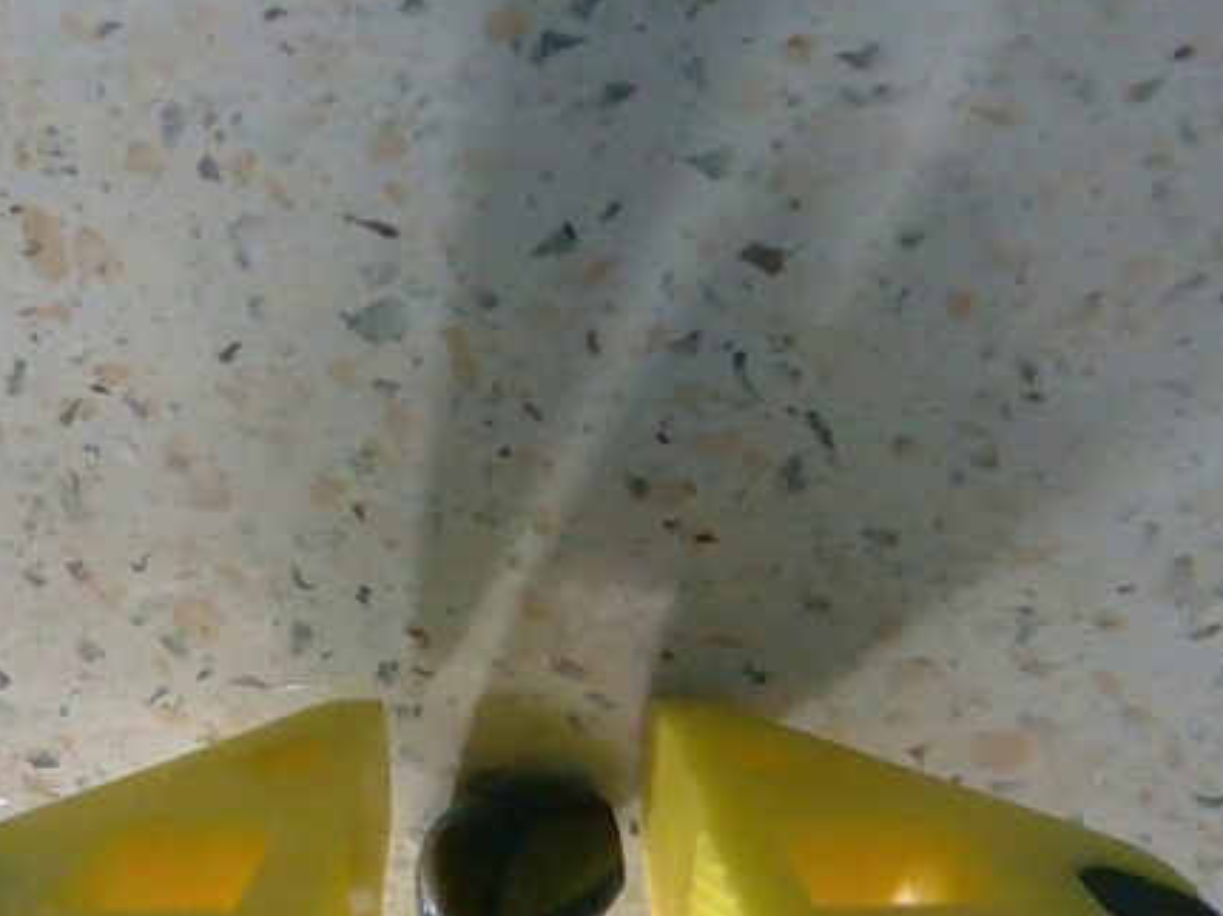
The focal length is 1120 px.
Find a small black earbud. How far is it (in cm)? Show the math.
Location: (527, 866)
Edge pixels: (419, 888), (621, 888)
Size in pixels = 621 - 419 = 202 px
Physical size ≈ 1.7 cm
Depth = focal length * physical size / size in pixels = 1120 * 1.7 / 202 = 9.4 cm
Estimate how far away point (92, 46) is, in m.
0.08
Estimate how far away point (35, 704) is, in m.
0.10
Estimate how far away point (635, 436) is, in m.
0.08
